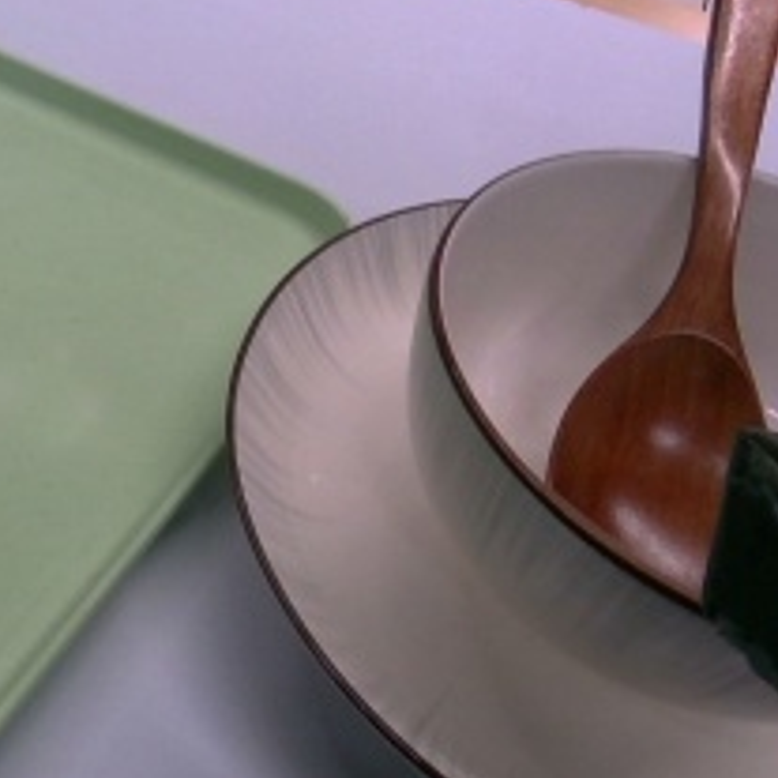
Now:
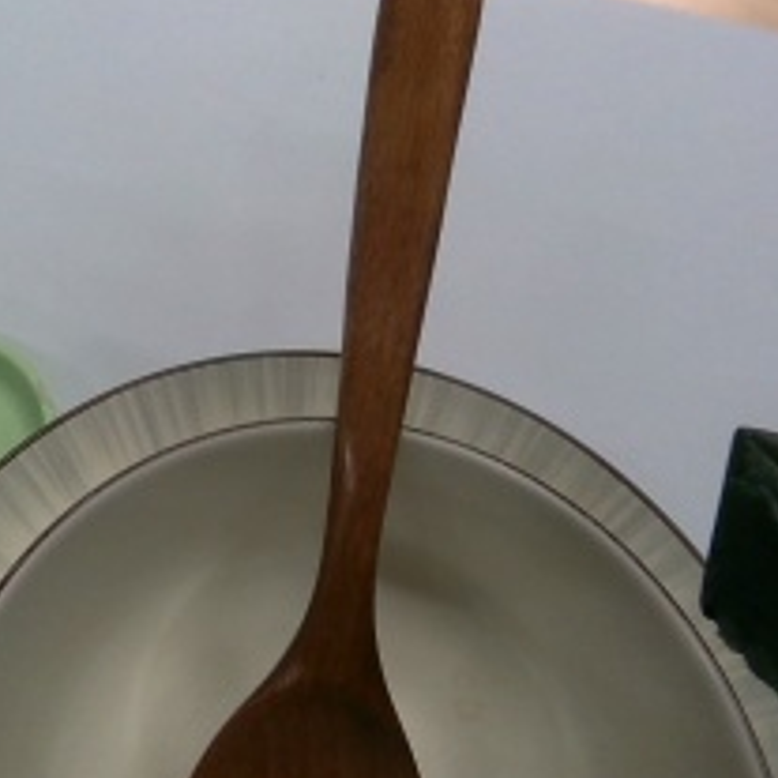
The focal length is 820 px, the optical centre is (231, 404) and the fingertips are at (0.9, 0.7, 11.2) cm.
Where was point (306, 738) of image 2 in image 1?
[669, 380]
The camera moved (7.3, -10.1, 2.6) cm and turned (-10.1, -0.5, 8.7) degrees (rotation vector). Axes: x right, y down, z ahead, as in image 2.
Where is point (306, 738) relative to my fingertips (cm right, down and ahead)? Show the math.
In image 1: (669, 380)
Lens distortion: small
Corrected for the turn = (669, 380) rotated by (10.1, 0.5, -8.7) degrees = (671, 164)
Disparity in y = 164 - 738 = -574 px
Pixels from centre = 164 - 404 = -240 px
Depth = (focal length · move down - pixels from centre · move ahead) / disparity = (820 · (-10.1) - (-240) · 2.6) / (-574) = (-8282 - (-624)) / (-574) = -7658 / (-574) = 13.3 cm
Right of the camera = (x - centre x) · depth / focal length = (306 - 231) · 13.3 / 820 = 1.2 cm
Down from the camera = (y - centre y) · depth / focal length = (738 - 404) · 13.3 / 820 = 5.4 cm
From the fingertips = (right, down, depth) - fingertips = (1.2, 5.4, 13.3) - (0.9, 0.7, 11.2) = (0.3, 4.7, 2.1) cm
Between the fingers? no
